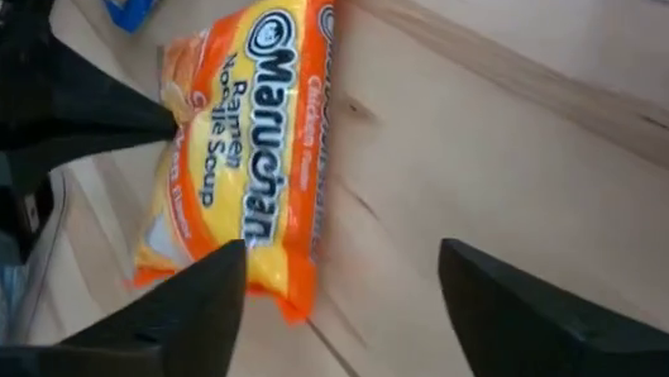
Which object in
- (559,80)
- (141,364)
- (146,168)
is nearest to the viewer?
(141,364)

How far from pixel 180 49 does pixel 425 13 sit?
12.2cm

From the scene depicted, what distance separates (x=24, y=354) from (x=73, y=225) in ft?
1.068

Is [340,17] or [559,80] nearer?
[559,80]

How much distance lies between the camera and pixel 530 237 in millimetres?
133

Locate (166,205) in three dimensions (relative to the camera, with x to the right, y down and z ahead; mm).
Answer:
(-78, 8, 187)

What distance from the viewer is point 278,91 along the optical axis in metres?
0.157

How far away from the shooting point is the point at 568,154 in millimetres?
130

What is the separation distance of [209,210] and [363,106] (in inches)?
3.06

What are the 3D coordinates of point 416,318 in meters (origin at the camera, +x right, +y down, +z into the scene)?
(0.029, 0.047, 0.150)

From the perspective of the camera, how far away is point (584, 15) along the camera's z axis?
0.132 meters

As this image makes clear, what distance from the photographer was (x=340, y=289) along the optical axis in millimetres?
169

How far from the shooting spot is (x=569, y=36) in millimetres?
134

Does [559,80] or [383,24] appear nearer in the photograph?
[559,80]

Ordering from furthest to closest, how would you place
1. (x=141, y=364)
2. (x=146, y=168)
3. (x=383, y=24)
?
1. (x=146, y=168)
2. (x=383, y=24)
3. (x=141, y=364)

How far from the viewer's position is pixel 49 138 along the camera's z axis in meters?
0.187

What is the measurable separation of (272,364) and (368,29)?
153mm

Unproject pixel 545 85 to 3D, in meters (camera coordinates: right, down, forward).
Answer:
(0.068, -0.033, 0.136)

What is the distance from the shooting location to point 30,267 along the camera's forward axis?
1.061ft

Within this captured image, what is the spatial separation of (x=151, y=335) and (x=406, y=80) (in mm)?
135

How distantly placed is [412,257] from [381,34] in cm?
9.2

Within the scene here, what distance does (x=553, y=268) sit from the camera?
5.07 inches

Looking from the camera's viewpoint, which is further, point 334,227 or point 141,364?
point 334,227
